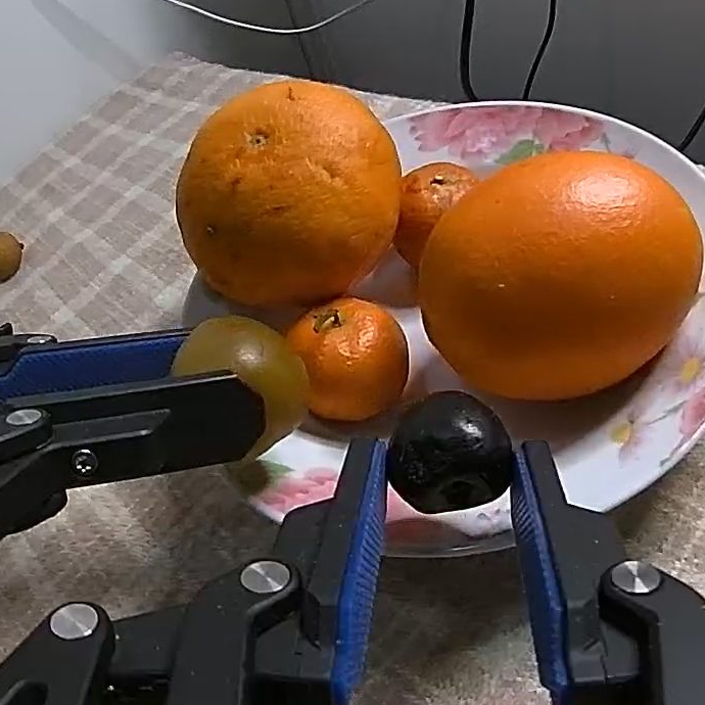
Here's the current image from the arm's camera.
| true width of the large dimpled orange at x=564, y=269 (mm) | 72 |
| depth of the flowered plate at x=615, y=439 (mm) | 149 |
